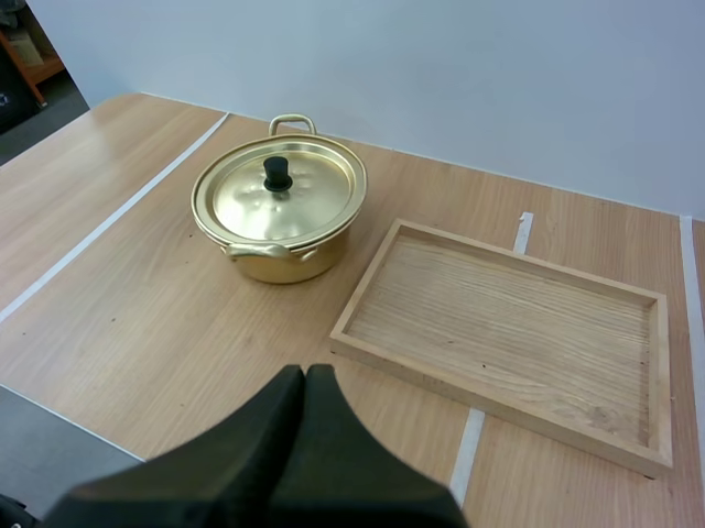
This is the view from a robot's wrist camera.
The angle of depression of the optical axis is 49°.
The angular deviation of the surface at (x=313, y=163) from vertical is 82°.
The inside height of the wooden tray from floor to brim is 1.6 centimeters.
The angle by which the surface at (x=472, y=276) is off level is 1°.
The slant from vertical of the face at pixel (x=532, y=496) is 90°.
